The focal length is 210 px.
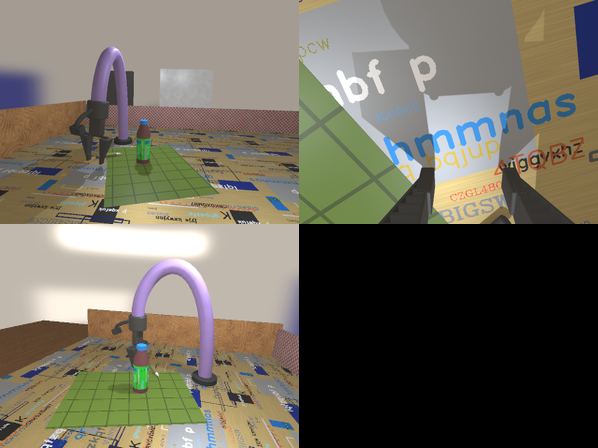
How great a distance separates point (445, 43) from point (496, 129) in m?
0.07

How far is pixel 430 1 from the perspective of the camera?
0.382 ft

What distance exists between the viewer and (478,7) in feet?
0.39

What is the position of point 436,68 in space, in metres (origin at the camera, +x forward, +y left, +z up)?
(0.128, 0.008, 0.026)

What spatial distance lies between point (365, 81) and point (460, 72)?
0.06m

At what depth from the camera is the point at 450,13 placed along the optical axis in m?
0.12

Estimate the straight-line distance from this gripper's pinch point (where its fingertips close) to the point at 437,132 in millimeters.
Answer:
36

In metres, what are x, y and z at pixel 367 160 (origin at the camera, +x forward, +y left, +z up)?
(0.146, 0.056, -0.034)

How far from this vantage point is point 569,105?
0.460 ft

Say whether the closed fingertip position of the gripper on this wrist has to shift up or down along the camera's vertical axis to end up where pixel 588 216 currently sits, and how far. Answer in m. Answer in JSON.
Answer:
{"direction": "down", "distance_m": 0.042}

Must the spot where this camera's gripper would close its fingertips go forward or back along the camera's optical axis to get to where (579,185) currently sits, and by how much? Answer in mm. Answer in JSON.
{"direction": "forward", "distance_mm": 22}

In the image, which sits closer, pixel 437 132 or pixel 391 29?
pixel 391 29

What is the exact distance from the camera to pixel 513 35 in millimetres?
124

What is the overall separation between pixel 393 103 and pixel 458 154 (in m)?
0.06

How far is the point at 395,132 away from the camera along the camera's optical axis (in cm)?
14.0

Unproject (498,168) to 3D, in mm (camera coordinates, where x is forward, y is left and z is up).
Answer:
(153, -37, -41)

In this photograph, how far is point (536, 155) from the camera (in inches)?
5.96

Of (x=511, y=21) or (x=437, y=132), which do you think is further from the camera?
(x=437, y=132)

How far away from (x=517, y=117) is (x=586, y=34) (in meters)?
0.06

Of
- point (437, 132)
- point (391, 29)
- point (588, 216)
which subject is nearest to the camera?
point (391, 29)

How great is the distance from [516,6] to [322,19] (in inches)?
4.32

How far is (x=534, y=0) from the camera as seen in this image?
11.9cm

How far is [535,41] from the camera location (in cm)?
12.6

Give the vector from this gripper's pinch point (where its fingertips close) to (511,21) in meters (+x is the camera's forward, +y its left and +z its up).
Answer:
(-0.018, -0.024, 0.097)

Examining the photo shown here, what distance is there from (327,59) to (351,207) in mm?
108

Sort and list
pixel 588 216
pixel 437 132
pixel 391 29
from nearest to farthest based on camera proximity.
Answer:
pixel 391 29 → pixel 437 132 → pixel 588 216
